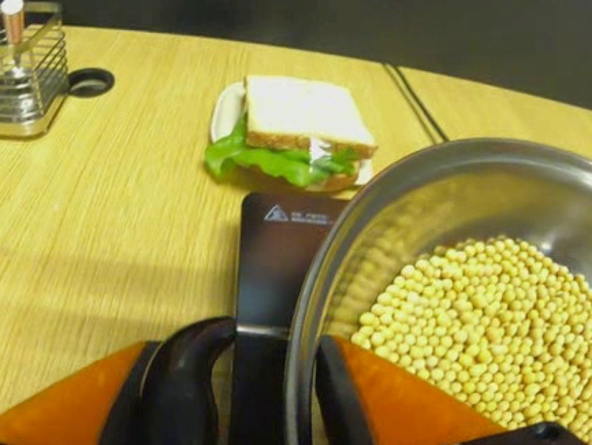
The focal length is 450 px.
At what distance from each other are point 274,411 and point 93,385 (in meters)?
0.086

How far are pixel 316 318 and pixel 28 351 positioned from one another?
0.171m

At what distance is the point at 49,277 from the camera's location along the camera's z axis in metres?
0.239

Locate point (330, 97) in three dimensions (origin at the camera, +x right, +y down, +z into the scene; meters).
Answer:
(0.033, -0.126, 0.380)

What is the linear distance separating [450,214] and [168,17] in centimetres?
49.1

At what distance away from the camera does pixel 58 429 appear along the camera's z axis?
0.086 meters

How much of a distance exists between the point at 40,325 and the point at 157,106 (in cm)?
26.3

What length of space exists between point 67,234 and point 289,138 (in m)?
0.176

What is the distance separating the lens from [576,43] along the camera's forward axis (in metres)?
0.525

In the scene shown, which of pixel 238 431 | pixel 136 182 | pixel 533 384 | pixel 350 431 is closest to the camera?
pixel 350 431

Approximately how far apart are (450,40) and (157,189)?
49.8 cm

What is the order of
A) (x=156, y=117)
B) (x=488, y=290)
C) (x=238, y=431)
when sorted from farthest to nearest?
(x=156, y=117), (x=488, y=290), (x=238, y=431)

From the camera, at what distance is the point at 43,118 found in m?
0.301

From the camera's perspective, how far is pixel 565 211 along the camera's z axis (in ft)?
0.837

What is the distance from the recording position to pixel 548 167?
0.788 feet

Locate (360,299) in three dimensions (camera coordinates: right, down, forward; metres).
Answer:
(0.033, 0.044, 0.217)

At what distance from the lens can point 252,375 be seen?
0.184 meters

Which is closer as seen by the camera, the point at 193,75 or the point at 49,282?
the point at 49,282

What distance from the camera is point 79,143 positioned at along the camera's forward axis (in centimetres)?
32.5

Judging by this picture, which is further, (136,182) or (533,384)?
(136,182)

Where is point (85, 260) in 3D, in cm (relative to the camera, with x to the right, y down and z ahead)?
(-13.2, 3.1, 25.5)

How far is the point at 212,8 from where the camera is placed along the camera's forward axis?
1.681 feet
